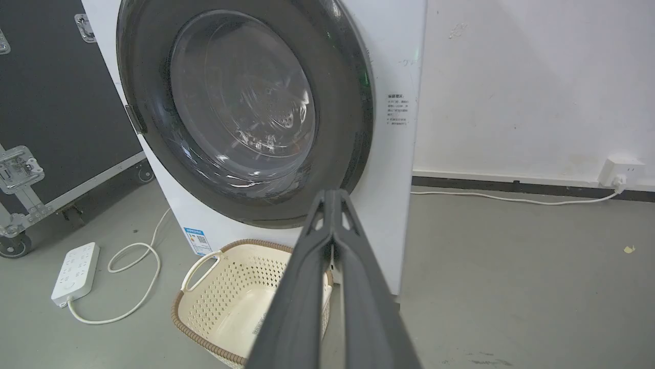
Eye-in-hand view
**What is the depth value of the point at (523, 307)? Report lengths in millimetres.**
Along the camera's viewing axis, the point at (523, 307) is 570 mm out.

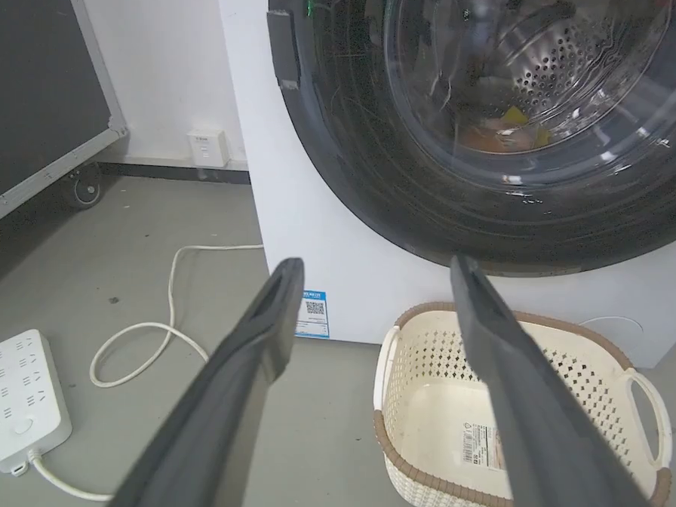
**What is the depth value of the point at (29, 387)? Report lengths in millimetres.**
Along the camera's viewing axis, the point at (29, 387) is 613 mm out.

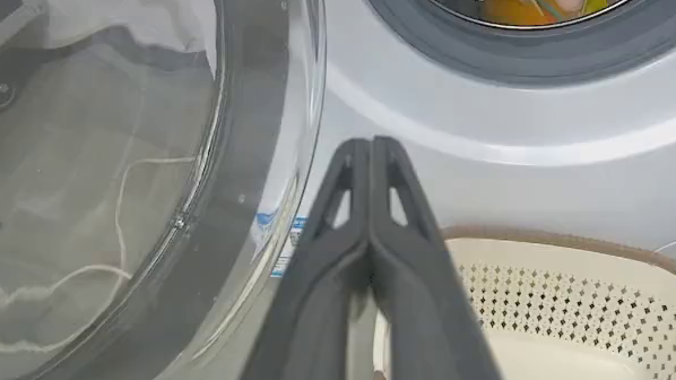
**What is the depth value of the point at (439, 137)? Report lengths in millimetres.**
Along the camera's viewing axis, the point at (439, 137) is 543 mm out.

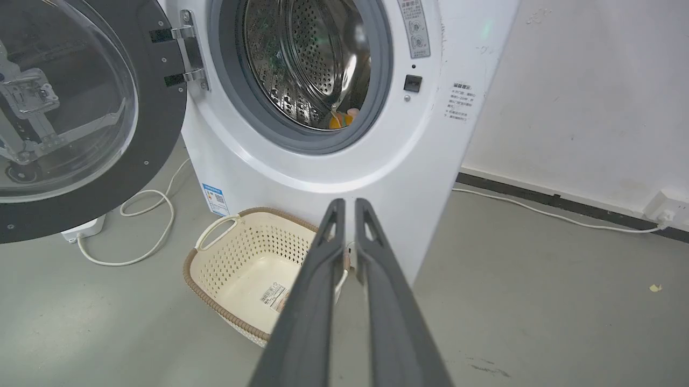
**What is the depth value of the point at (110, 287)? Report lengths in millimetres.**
Along the camera's viewing axis, the point at (110, 287) is 626 mm out.

